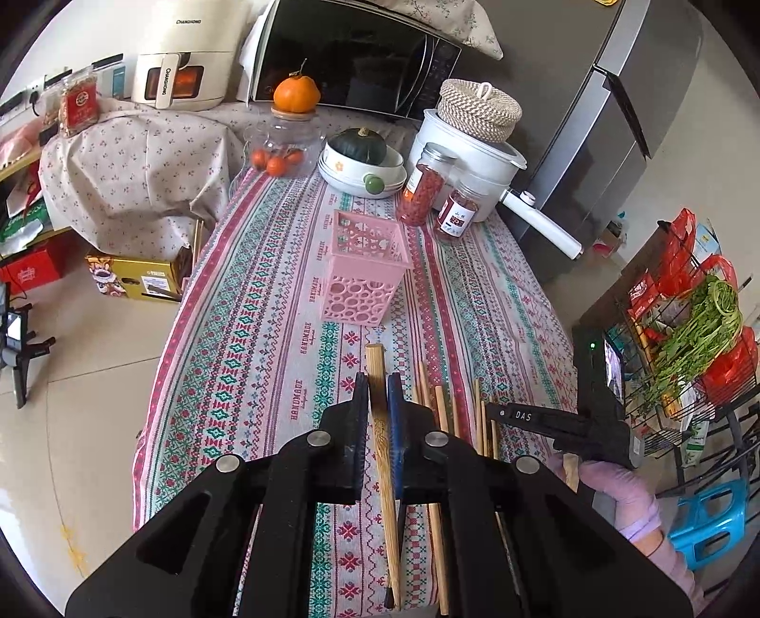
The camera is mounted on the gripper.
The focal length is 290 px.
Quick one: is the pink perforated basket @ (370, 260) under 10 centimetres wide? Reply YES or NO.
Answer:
YES
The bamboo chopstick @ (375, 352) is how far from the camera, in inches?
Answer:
5.1 inches
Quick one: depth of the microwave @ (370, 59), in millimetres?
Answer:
468 millimetres
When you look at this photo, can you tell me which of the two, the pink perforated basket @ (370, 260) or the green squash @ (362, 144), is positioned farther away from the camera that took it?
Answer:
The green squash
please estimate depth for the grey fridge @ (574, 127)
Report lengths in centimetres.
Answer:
49.7 centimetres
